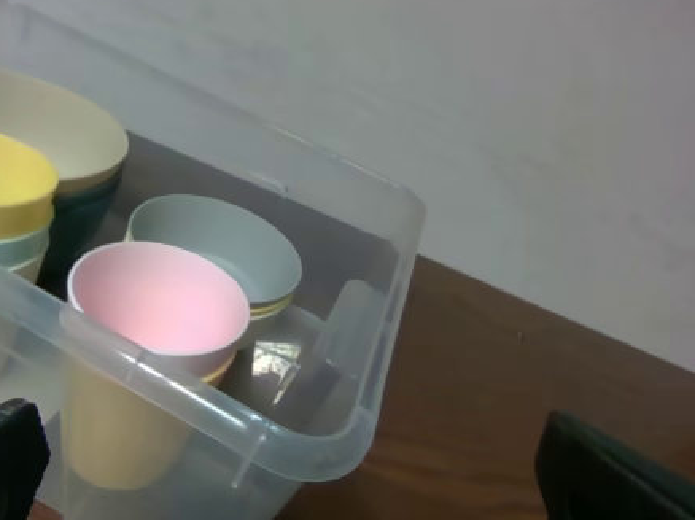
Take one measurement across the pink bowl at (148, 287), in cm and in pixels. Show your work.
Physical size ≈ 7.1 cm
Edges: (85, 254), (238, 338)
Apparent size = √((238 - 85)² + (338 - 254)²) = 175 px
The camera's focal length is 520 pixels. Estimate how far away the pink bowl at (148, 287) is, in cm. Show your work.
Distance = focal length · physical size / apparent size = 520 · 7.1 / 175 = 21.1 cm
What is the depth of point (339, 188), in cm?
38.2
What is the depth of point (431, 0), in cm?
48.1
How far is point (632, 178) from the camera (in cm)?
51.6
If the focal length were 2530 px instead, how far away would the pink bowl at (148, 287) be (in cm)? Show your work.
Distance = focal length · physical size / apparent size = 2530 · 7.1 / 175 = 102.6 cm
